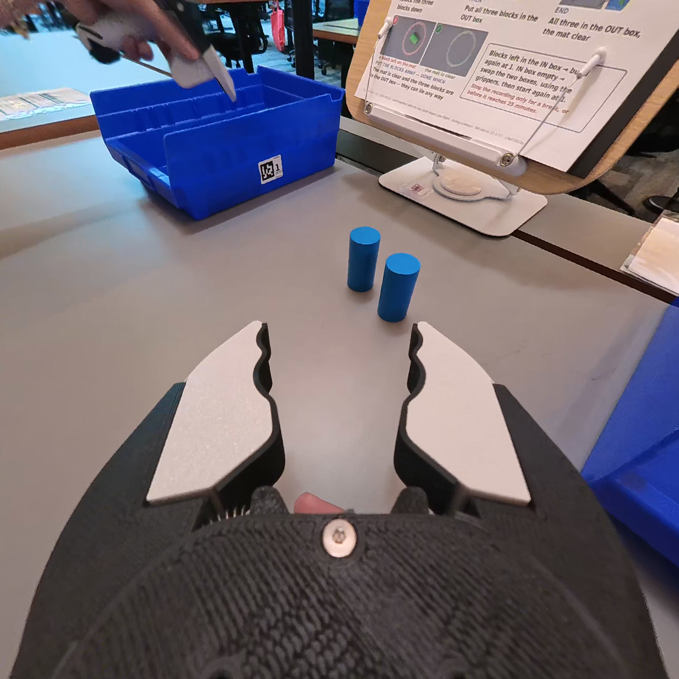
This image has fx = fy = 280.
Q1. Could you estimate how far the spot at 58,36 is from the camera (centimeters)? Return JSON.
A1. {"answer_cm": 109.1}

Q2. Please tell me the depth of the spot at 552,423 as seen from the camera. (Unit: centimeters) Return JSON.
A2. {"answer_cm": 22.5}

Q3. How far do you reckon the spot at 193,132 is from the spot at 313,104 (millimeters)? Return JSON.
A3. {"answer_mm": 178}

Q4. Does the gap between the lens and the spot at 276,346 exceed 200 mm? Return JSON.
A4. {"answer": true}

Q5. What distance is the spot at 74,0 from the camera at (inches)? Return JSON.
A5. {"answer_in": 11.0}

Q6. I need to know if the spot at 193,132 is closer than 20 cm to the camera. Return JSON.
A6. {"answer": false}

